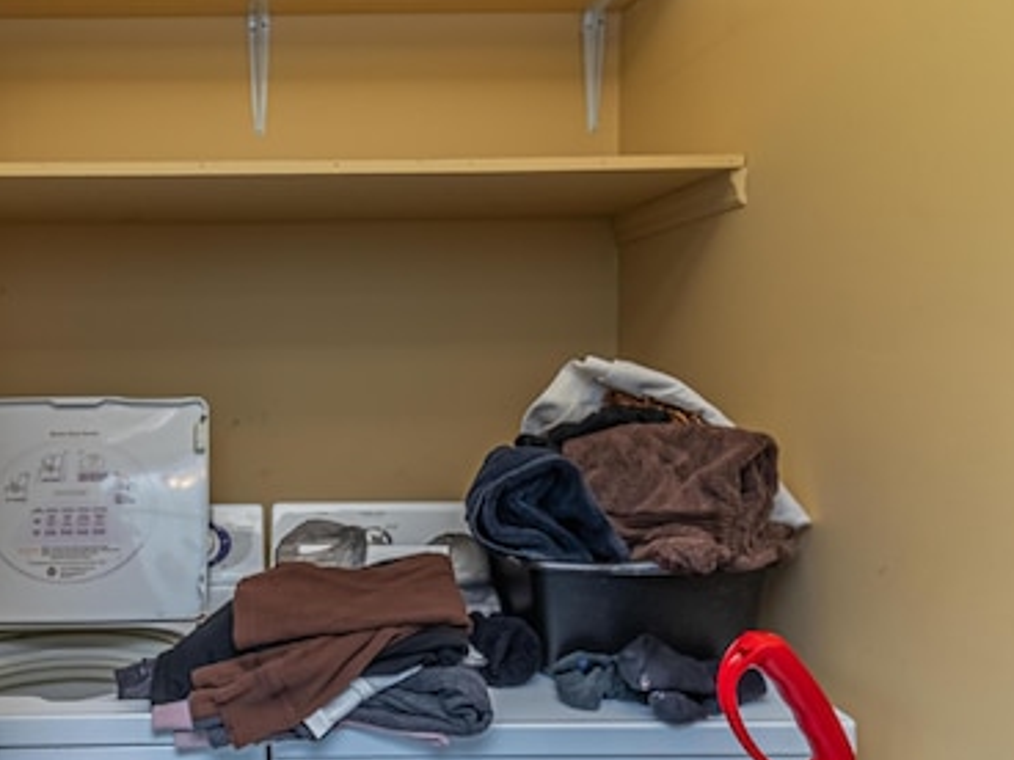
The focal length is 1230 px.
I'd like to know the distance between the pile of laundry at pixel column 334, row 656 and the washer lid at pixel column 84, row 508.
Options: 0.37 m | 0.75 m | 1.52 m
0.75 m

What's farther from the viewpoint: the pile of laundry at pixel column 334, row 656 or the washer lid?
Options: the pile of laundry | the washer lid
the washer lid

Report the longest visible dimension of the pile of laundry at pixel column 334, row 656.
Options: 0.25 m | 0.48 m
0.48 m

